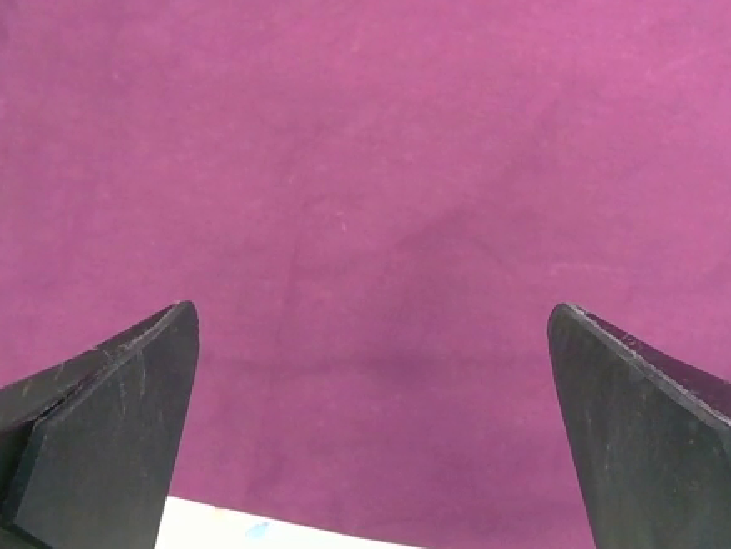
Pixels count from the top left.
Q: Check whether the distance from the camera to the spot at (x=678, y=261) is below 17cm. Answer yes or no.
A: no
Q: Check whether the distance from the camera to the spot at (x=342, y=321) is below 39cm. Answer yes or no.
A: yes
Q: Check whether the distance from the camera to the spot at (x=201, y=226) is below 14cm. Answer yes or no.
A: no
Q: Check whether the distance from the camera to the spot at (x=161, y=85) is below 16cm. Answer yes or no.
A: no
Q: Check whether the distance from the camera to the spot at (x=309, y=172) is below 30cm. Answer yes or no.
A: yes
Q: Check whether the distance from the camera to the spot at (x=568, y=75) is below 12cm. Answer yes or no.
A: no
